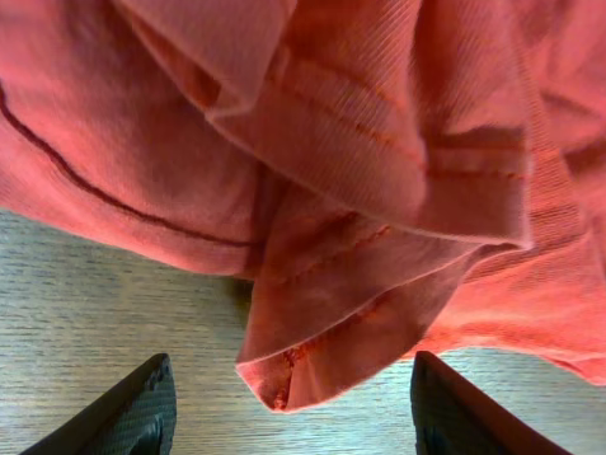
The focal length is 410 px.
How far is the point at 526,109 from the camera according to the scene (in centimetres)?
7.3

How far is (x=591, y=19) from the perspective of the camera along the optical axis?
9.3 cm

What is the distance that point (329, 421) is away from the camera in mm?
146

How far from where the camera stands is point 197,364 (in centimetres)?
12.2

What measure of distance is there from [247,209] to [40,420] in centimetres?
9.8

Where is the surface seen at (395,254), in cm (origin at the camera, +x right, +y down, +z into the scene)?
(1.8, 0.5, 8.2)

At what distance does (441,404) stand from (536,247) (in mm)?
48

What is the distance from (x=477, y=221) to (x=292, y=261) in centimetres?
3.5

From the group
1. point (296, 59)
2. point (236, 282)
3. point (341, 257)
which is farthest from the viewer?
point (236, 282)

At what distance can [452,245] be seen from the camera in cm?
8.1

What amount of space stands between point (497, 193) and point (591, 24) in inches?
2.20

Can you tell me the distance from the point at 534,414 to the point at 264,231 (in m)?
0.15

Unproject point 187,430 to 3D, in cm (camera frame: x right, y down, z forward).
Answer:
(-3.8, 6.7, 13.4)

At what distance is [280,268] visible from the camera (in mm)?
85

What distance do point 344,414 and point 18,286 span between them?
4.34 inches

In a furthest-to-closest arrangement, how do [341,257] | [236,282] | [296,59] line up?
[236,282] → [341,257] → [296,59]

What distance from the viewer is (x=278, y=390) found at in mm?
108

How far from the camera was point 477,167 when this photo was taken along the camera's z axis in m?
0.07

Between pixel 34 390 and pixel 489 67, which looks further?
pixel 34 390

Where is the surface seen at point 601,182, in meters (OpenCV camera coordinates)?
(0.085, -0.013, 0.118)

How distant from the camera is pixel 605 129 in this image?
0.359 ft

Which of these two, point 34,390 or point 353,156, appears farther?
point 34,390

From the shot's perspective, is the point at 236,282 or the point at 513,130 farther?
the point at 236,282
